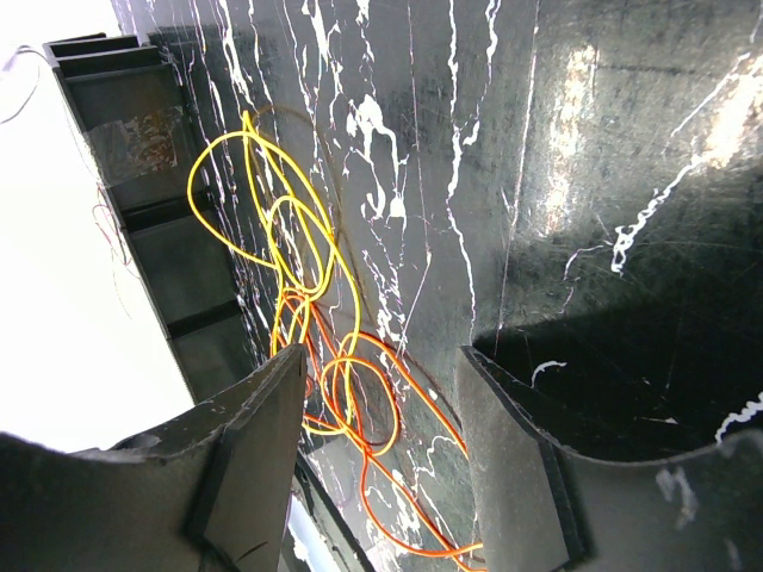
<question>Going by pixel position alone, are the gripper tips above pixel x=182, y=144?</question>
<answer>No.</answer>
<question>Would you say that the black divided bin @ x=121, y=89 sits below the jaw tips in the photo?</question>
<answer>No.</answer>
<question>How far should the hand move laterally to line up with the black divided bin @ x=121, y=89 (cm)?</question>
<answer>It comes to 19.1 cm to the left.</answer>
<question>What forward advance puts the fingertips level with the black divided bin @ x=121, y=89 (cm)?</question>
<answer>24.9 cm forward.</answer>
